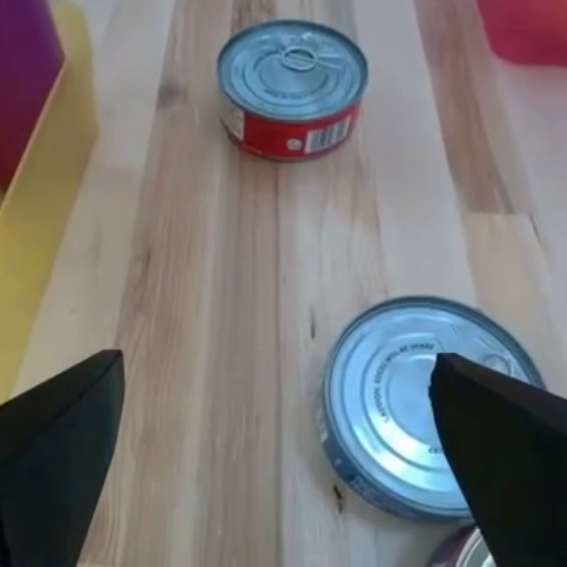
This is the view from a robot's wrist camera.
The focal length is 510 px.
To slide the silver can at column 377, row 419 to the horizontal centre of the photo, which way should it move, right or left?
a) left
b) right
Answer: a)
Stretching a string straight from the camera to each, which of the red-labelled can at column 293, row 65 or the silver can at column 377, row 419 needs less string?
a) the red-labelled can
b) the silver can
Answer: b)
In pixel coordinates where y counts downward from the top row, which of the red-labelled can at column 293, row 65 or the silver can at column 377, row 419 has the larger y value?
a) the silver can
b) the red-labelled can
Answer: a)
